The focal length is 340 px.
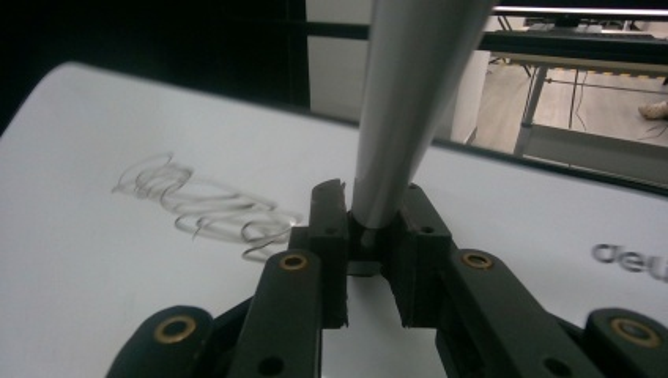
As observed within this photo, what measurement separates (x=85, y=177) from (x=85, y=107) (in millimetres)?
57

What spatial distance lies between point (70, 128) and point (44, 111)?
0.043m

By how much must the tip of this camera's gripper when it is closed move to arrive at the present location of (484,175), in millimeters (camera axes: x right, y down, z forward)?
(43, -11, 4)

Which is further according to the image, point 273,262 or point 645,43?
point 645,43

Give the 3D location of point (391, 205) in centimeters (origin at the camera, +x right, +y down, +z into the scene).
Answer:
(1.3, 0.4, 7.7)

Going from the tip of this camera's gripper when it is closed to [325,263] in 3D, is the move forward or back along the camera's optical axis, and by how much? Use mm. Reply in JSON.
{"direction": "back", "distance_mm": 35}

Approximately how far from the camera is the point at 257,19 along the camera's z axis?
1.145 meters

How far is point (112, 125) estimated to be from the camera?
201 millimetres

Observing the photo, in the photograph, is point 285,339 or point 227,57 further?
point 227,57

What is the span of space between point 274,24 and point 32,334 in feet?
3.716

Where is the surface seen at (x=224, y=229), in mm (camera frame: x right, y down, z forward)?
(-46, 17, 143)

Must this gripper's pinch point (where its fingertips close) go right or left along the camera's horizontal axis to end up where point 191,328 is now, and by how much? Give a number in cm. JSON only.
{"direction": "left", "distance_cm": 3.2}

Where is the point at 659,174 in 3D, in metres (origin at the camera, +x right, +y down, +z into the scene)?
(1.213, -0.054, 1.267)

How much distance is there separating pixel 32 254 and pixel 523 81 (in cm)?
380.3

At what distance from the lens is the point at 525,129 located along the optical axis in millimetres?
1375

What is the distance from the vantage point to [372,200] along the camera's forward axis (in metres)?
0.075

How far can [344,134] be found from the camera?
5.48 inches

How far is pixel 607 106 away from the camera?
246.4cm

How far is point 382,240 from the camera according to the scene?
0.298ft

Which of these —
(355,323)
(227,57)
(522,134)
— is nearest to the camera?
(355,323)

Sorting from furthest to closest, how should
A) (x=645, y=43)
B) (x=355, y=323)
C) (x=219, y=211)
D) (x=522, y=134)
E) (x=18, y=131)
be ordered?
(x=522, y=134)
(x=645, y=43)
(x=18, y=131)
(x=219, y=211)
(x=355, y=323)

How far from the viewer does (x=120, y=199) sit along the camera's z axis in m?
0.174

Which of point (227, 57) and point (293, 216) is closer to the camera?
point (293, 216)

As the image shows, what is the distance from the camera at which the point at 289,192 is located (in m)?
0.138

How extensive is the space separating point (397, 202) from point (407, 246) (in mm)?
10

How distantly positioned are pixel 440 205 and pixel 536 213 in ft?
0.096

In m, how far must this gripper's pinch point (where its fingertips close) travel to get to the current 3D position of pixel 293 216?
0.032
